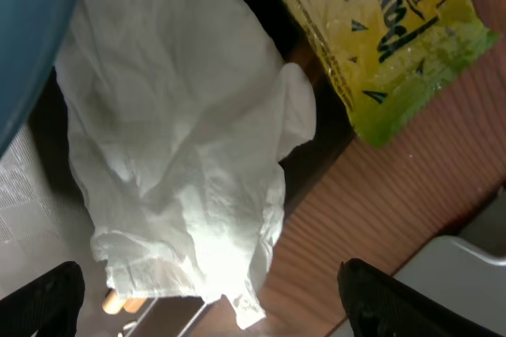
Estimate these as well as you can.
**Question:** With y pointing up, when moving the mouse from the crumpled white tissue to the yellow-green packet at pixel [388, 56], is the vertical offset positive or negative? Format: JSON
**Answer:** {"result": "positive"}

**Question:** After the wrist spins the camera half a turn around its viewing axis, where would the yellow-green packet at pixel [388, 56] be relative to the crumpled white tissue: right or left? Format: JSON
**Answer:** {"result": "left"}

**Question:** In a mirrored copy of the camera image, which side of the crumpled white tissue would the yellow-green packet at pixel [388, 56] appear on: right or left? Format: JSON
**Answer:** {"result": "left"}

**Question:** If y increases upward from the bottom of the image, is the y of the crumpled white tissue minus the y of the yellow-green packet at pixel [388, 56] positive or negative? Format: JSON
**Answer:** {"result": "negative"}

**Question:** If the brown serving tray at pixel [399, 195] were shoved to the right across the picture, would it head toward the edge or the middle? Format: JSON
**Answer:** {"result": "the edge"}

